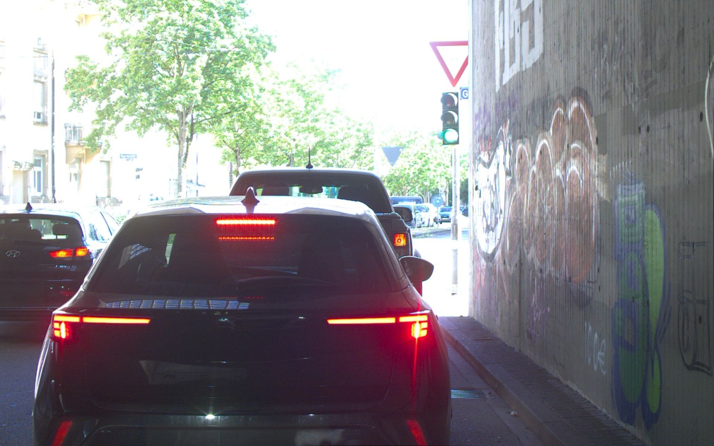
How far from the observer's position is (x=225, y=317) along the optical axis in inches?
196

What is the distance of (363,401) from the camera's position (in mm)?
5095

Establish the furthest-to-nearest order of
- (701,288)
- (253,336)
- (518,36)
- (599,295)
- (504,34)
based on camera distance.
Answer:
1. (504,34)
2. (518,36)
3. (599,295)
4. (701,288)
5. (253,336)

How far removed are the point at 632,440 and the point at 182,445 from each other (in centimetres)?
366

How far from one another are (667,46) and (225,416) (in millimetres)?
3469

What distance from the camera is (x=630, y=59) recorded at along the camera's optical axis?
7.93m

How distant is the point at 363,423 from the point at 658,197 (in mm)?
2862

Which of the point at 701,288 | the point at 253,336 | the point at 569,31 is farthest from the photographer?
the point at 569,31

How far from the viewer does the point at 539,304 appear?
37.7 feet

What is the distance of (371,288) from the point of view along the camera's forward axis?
522 centimetres

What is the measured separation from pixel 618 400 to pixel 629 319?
2.00ft

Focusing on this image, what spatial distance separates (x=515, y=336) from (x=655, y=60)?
5.80 meters

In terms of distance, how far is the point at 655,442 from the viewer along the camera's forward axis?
7407mm

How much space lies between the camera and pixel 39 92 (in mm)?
58069

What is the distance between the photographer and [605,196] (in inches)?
341

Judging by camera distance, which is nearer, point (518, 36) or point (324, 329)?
point (324, 329)

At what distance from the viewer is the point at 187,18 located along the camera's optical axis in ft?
174

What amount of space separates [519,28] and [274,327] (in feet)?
26.7

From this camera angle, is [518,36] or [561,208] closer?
[561,208]

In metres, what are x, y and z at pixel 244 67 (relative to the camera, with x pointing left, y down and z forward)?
(4.93, -6.68, 56.79)

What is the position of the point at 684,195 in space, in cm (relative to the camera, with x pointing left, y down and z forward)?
(-175, -12, 677)

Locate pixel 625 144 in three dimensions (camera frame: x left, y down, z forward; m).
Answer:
(-1.71, -0.46, 8.03)

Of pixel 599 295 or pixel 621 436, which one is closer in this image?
pixel 621 436
